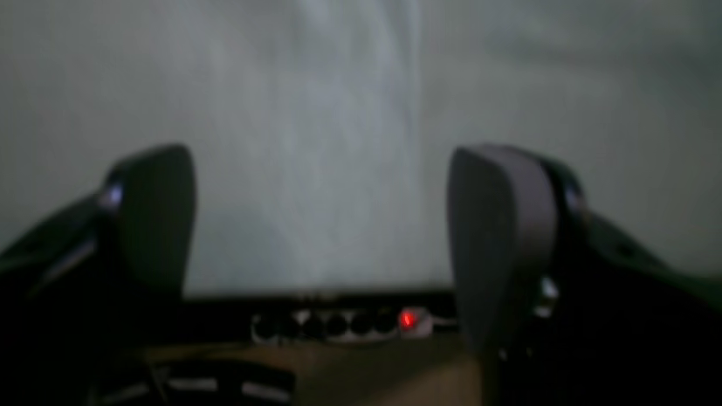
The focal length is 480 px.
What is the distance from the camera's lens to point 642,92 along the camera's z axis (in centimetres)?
15.7

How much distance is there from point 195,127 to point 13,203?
74 mm

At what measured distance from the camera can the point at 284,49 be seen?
160mm

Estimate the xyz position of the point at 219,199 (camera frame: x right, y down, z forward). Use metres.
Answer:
(-0.049, -0.001, 0.159)

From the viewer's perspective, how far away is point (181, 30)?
162 mm

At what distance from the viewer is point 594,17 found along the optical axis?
15.8cm

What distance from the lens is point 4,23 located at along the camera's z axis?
16.5cm

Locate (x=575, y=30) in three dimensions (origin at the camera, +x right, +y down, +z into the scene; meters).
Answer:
(0.069, -0.056, 0.158)

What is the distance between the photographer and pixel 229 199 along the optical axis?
0.523ft

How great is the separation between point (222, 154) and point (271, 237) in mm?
33

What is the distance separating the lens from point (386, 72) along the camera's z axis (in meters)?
0.159

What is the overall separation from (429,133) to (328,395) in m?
0.773

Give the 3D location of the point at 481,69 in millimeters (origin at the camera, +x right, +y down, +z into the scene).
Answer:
(39, -44, 158)

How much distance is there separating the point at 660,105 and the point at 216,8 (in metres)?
0.149

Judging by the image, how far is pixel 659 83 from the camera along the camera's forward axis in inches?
6.18

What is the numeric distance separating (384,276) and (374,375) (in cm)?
72.9

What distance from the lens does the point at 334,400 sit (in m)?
0.834

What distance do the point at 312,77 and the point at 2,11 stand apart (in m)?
0.120
